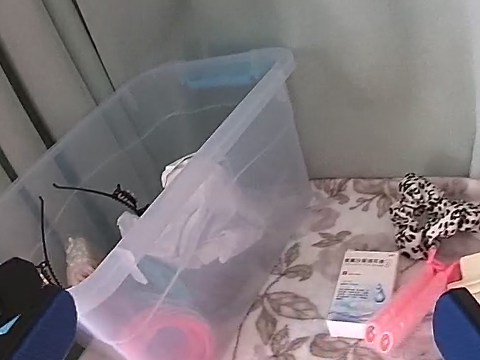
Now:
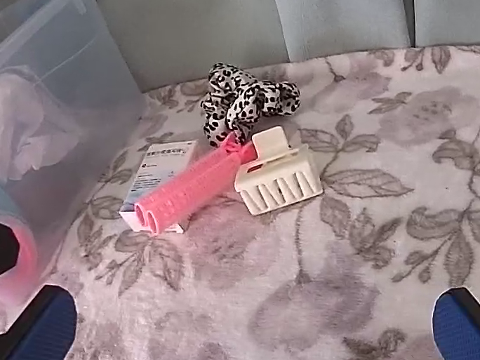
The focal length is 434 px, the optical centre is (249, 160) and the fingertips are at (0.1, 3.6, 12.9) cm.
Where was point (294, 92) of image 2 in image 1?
out of view
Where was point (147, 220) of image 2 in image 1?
[379, 339]
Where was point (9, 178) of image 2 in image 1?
[187, 267]
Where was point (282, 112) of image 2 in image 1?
[472, 231]
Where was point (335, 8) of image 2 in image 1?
out of view
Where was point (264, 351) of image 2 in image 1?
out of view
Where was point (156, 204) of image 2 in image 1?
[391, 325]
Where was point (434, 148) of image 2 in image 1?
out of view
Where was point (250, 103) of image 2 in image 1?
[455, 224]
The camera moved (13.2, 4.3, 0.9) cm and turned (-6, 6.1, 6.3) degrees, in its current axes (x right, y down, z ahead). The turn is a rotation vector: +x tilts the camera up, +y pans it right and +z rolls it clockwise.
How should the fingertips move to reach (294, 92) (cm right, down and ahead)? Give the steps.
In image 1: out of view, so can't triangulate
Depth ≈ 33.7 cm
Right of the camera = (x − centre x) × depth / focal length = (294 − 249) × 33.7 / 434 = 3.5 cm
Down from the camera = (y − centre y) × depth / focal length = (92 − 160) × 33.7 / 434 = -5.3 cm
From the fingertips = (right, down, depth) − fingertips = (3.5, -5.3, 33.7) − (0.1, 3.6, 12.9) = (3.4, -8.9, 20.8) cm
Would closing now pinch that exact spot? no
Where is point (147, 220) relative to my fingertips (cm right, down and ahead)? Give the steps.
In image 1: (379, 339)
Lens distortion: too large to triangulate
Depth ≈ 26.8 cm
Right of the camera = (x − centre x) × depth / focal length = (147 − 249) × 26.8 / 434 = -6.3 cm
Down from the camera = (y − centre y) × depth / focal length = (220 − 160) × 26.8 / 434 = 3.7 cm
From the fingertips = (right, down, depth) − fingertips = (-6.3, 3.7, 26.8) − (0.1, 3.6, 12.9) = (-6.4, 0.1, 13.9) cm
Would closing now pinch that exact spot? no
